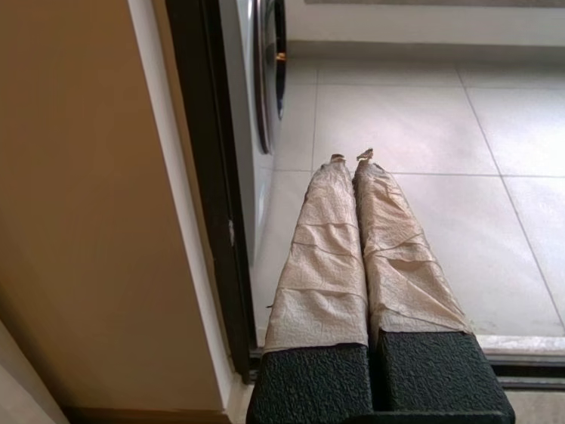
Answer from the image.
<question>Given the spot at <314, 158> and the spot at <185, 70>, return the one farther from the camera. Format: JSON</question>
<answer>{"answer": "spot at <314, 158>"}</answer>
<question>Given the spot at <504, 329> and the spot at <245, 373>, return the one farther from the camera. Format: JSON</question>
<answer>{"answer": "spot at <504, 329>"}</answer>
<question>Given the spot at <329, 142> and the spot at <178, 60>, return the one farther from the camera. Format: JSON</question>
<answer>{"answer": "spot at <329, 142>"}</answer>
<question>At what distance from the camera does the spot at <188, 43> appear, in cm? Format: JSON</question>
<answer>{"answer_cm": 40.5}</answer>
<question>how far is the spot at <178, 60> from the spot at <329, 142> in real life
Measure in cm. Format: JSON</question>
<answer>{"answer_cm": 105.8}</answer>
